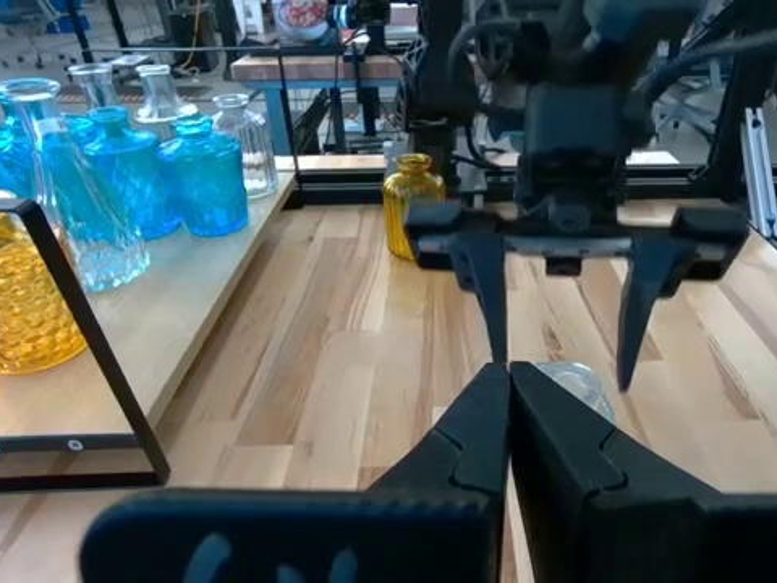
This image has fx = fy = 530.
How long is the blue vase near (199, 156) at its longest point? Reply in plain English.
It comes to about 10.4 cm.
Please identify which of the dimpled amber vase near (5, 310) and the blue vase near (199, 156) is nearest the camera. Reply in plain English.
The dimpled amber vase, by the look of it.
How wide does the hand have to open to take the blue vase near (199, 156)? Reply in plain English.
6.1 cm, roughly.
